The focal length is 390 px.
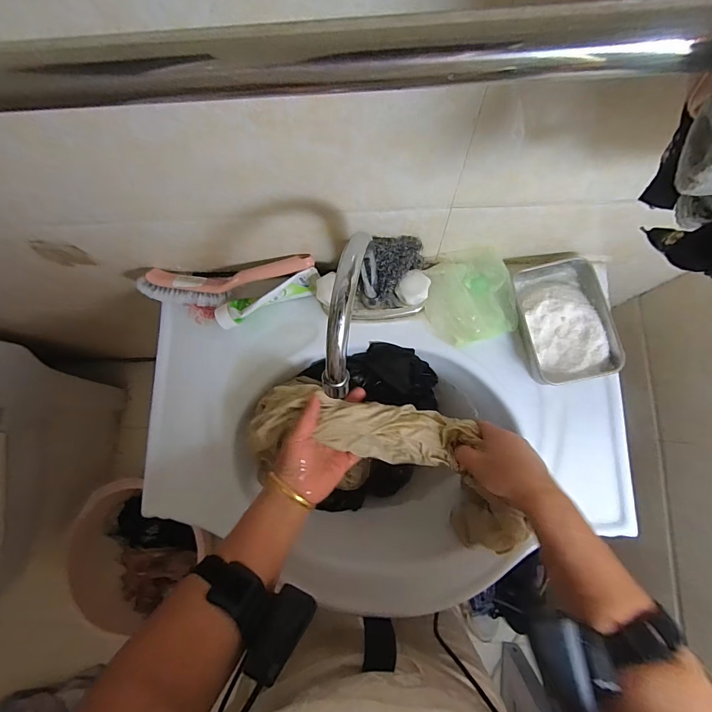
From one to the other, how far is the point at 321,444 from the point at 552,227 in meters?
0.362

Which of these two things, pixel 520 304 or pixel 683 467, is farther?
pixel 683 467

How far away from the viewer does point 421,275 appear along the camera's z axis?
18.89 inches

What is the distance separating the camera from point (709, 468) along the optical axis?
21.21 inches

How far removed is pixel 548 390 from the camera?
0.489 metres

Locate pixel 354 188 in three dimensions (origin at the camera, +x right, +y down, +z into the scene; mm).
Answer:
(-2, -154, 359)

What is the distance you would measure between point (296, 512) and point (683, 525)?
1.923 feet

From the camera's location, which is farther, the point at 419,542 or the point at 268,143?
the point at 419,542

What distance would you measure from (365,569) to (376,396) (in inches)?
9.48

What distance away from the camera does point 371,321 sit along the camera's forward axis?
0.533 meters

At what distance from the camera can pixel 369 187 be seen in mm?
359

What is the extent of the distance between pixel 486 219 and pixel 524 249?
0.321 ft

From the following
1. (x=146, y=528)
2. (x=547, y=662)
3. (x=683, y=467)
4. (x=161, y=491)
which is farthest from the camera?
(x=146, y=528)

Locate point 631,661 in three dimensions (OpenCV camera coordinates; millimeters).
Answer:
(194, 215, 275)

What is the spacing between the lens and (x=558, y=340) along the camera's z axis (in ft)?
1.600

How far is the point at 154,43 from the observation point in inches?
4.70

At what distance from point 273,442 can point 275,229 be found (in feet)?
0.810

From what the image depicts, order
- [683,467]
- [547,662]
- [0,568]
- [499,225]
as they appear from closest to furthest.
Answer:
[547,662] < [499,225] < [683,467] < [0,568]

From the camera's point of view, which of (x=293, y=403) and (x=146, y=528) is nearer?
(x=293, y=403)

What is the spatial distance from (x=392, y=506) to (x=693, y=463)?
0.441 metres

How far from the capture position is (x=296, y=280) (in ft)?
1.681

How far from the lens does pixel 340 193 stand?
36.8cm

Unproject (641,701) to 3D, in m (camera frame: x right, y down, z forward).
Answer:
(0.194, 0.234, 0.265)
